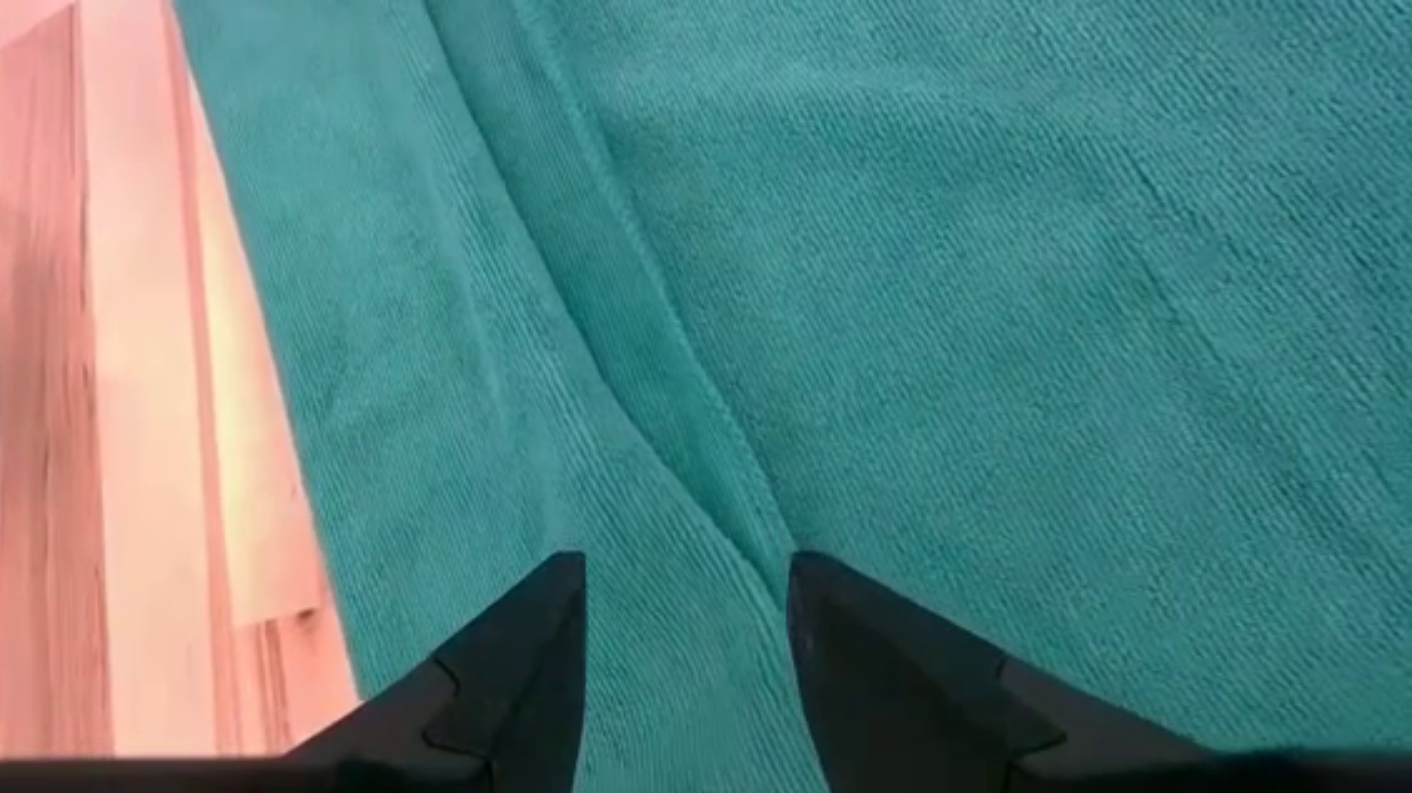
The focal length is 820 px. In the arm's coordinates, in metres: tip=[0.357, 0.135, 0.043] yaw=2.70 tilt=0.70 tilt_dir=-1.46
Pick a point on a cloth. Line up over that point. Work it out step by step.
Cloth: pixel (917, 286)
Where the gripper would land: (772, 602)
Error right in the picture ≈ 0.028 m
Error up in the picture ≈ 0.056 m
Picture right, in the arm's axes = (cos(yaw), sin(yaw)) = (cos(2.70), sin(2.70)) = (-0.904, 0.427)
Picture up, in the arm's axes = (-sin(yaw), cos(yaw)) = (-0.427, -0.904)
Move = error right × picture right + error up × picture up = 0.028 × (-0.904, 0.427) + 0.056 × (-0.427, -0.904) = (-0.049, -0.039) m
New position = tip + move = (0.357, 0.135) + (-0.049, -0.039) = (0.308, 0.096) m
Distance to move = √((-0.049)² + (-0.039)²) = 0.063 m
Lined up to begin with (within 0.02 m)? 0.063 ≥ 0.02, so no
